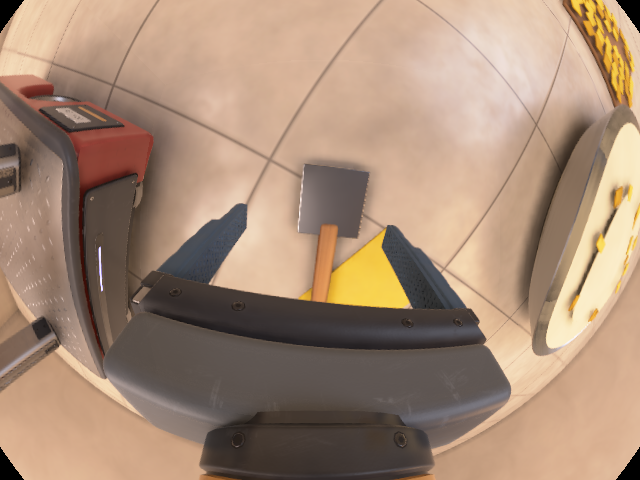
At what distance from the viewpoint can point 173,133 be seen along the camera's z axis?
0.274 meters

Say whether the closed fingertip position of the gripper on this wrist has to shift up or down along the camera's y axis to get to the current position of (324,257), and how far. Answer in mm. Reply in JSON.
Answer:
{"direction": "down", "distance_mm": 39}

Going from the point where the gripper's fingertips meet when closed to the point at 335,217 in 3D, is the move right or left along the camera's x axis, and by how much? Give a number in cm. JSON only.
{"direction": "right", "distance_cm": 2.5}

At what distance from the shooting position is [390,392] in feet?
0.156

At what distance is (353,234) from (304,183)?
10.2 cm

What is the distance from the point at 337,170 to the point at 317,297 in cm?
20.7

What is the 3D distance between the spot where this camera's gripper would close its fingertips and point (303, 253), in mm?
159

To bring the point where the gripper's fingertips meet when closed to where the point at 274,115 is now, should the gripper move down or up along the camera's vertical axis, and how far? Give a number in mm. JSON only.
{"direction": "up", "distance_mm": 155}

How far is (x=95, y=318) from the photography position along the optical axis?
0.222 m

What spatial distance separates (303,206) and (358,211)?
3.03 inches

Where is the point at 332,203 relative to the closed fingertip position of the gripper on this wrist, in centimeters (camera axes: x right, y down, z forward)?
(2.0, -3.7, 10.4)

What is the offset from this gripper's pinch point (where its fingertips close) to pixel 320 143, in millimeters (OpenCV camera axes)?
(4, -118, 84)

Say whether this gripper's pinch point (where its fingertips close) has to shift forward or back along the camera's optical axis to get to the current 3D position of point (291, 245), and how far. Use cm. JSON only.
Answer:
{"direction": "forward", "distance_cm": 14.7}

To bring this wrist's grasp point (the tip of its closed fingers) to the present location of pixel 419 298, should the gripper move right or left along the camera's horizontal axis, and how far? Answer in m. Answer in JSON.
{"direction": "right", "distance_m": 0.064}

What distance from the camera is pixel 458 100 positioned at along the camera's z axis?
0.258 metres

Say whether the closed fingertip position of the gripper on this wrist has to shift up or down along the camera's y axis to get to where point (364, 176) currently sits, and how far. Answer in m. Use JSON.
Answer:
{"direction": "up", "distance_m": 0.072}

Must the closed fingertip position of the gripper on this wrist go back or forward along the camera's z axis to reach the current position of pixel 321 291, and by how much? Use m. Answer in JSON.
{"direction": "forward", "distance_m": 0.162}

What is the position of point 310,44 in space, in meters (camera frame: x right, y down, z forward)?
(-0.013, -0.263, 0.231)

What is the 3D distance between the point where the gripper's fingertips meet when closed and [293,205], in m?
0.131

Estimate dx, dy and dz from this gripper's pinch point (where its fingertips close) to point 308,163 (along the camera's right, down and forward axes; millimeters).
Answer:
(-13, -92, 96)
